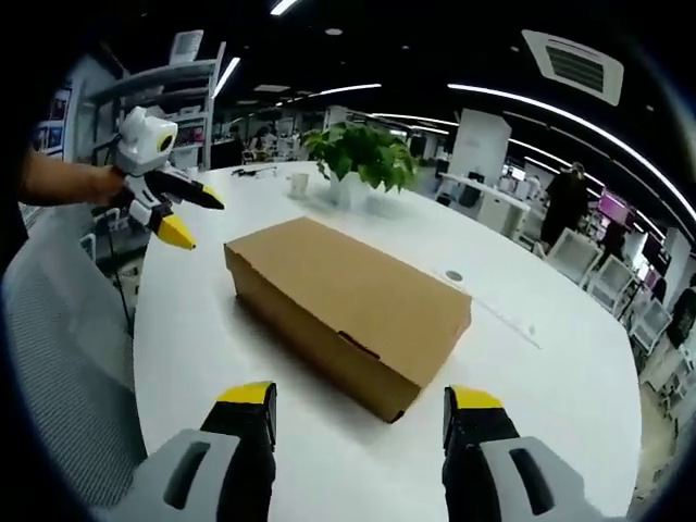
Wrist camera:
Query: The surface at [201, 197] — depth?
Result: 249 mm.
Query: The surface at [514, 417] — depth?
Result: 209 mm.
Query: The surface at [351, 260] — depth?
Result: 283 mm.
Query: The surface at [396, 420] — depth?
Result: 197 mm.
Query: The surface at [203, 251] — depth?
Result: 412 mm.
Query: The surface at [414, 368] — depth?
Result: 163 mm.
